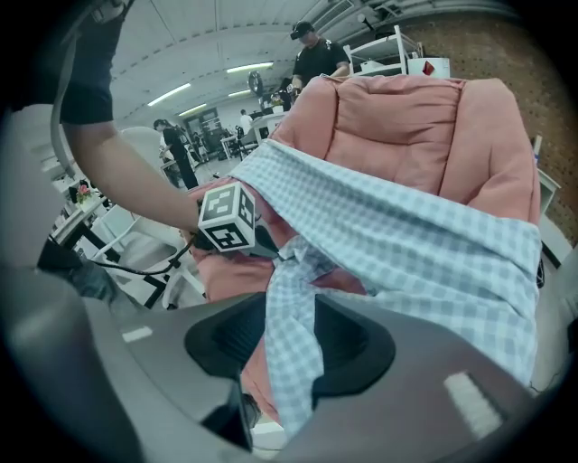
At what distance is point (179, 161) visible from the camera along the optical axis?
1.987 meters

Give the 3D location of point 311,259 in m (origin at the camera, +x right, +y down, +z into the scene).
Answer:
(0.038, 0.069, 0.276)

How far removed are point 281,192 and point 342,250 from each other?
21.9 cm

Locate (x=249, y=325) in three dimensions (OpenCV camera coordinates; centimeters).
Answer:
(-3.1, 7.1, 8.2)

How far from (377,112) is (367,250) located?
37.9 centimetres

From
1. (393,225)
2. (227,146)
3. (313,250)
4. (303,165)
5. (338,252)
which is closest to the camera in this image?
(393,225)

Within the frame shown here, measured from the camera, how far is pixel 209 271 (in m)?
0.304

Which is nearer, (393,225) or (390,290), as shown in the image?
(390,290)

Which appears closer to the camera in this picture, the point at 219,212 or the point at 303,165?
the point at 219,212

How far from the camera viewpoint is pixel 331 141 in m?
0.401

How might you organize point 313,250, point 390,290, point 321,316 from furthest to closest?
point 313,250 → point 390,290 → point 321,316

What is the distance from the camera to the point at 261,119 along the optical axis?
892mm

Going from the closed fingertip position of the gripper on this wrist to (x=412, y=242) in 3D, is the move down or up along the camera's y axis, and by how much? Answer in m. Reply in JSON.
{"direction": "up", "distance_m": 0.034}

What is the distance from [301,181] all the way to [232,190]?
192mm

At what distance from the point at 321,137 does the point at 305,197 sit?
24.3 centimetres

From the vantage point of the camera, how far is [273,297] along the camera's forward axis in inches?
9.64

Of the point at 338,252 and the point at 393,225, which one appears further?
the point at 338,252

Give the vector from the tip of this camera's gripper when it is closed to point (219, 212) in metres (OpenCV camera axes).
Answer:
(-0.095, -0.073, 0.066)

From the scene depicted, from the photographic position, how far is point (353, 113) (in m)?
0.321

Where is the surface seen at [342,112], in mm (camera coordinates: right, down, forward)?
(160, -366, 347)

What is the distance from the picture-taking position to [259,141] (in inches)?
59.12

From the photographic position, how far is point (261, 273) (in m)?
0.302

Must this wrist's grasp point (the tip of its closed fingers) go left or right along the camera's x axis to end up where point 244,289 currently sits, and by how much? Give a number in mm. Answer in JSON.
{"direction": "left", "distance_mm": 104}

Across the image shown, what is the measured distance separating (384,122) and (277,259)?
18.06 inches

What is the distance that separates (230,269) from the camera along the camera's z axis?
12.10 inches

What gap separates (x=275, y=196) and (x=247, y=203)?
0.480 ft

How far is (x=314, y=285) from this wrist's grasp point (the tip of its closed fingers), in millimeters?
185
